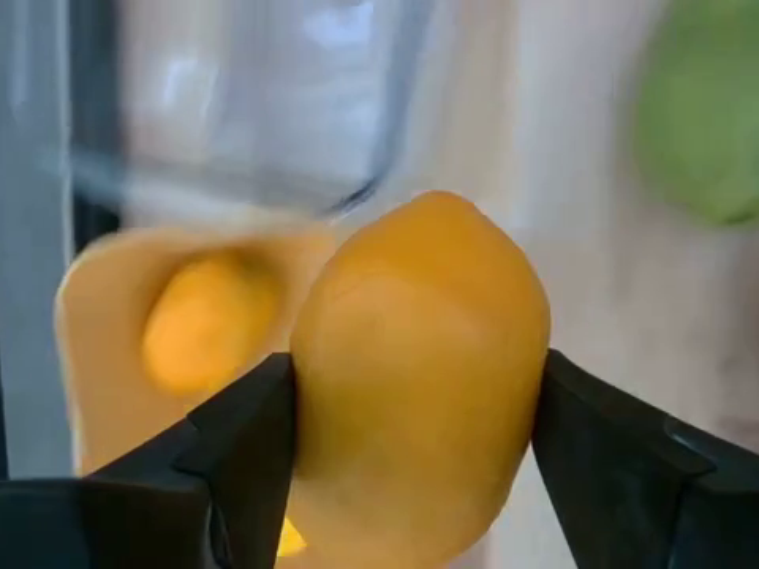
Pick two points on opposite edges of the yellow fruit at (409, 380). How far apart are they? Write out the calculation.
True span ~ 4.3 cm
Endpoints: (297, 380), (539, 382)
Span in pixels = sqrt((539 - 297)**2 + (382 - 380)**2) = 242 px
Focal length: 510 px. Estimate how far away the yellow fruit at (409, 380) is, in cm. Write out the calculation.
Depth = focal length * true span / span in pixels = 510 * 4.3 / 242 = 9.1 cm
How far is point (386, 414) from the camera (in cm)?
8.7
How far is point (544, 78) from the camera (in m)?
0.229
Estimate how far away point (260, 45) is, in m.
0.272
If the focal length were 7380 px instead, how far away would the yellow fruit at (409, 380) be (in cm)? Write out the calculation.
Depth = focal length * true span / span in pixels = 7380 * 4.3 / 242 = 131.1 cm
